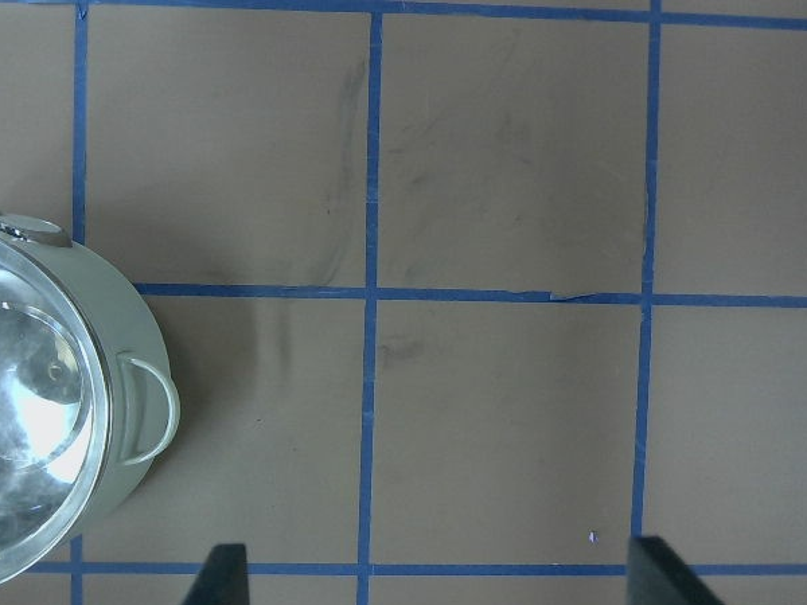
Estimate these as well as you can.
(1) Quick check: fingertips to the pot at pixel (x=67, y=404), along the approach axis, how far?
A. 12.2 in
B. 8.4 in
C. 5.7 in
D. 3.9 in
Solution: A.
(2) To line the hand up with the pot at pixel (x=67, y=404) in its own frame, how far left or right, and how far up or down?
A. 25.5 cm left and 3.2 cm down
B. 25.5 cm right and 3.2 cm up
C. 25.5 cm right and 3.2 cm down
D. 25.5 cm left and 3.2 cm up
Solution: A.
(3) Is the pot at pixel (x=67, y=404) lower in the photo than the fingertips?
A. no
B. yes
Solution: A.
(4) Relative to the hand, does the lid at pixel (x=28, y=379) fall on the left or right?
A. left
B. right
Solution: A.
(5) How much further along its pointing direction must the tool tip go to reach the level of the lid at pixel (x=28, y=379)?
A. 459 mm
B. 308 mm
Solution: B.
